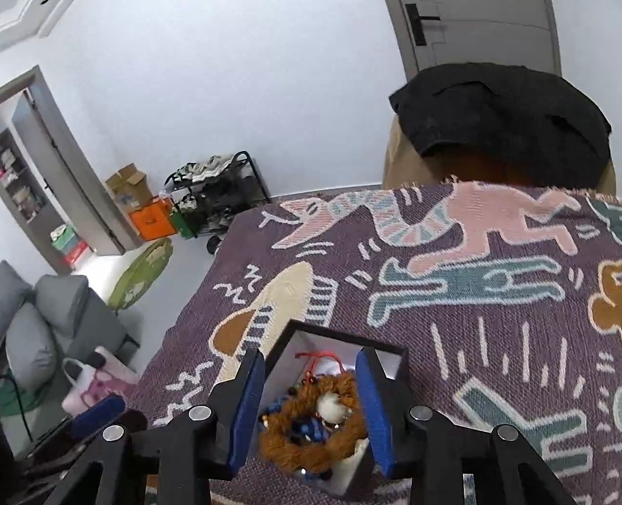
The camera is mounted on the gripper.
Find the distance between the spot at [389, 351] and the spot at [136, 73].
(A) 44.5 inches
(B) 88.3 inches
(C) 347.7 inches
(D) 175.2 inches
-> (B)
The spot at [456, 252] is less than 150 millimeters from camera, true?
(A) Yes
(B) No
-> (B)
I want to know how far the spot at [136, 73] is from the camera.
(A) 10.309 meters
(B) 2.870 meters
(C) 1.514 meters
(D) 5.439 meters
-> (C)
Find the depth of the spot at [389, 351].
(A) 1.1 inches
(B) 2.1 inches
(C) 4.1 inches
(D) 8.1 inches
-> (D)
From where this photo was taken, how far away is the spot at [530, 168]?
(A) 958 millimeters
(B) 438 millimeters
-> (B)
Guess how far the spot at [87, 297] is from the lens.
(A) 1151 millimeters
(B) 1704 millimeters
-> (A)
